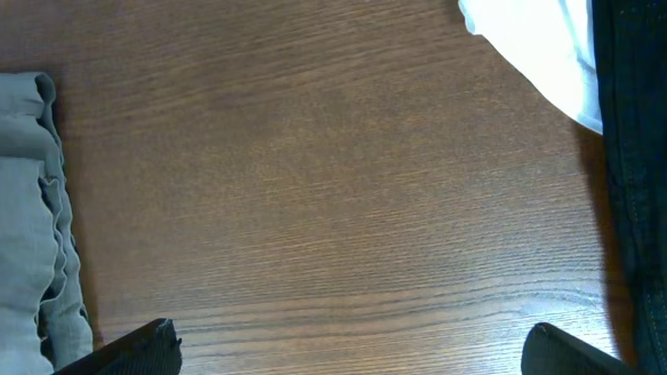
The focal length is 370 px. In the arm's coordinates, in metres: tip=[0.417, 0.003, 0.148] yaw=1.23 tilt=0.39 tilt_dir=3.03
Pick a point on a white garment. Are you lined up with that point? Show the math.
White garment: pixel (538, 30)
Where the gripper would land: (372, 243)
Gap right in the picture ≈ 0.101 m
Gap up in the picture ≈ 0.137 m
Picture right, in the arm's axes = (cos(yaw), sin(yaw)) = (cos(1.23), sin(1.23)) = (0.334, 0.942)
Picture up, in the arm's axes = (-sin(yaw), cos(yaw)) = (-0.942, 0.334)
Move = gap right × picture right + gap up × picture up = 0.101 × (0.334, 0.942) + 0.137 × (-0.942, 0.334) = (-0.095, 0.141) m
Target = tip + move = (0.417, 0.003) + (-0.095, 0.141) = (0.322, 0.144) m
Distance to move = √((-0.095)² + 0.141²) = 0.170 m
Lined up (within 0.02 m)? 0.170 ≥ 0.02, so no
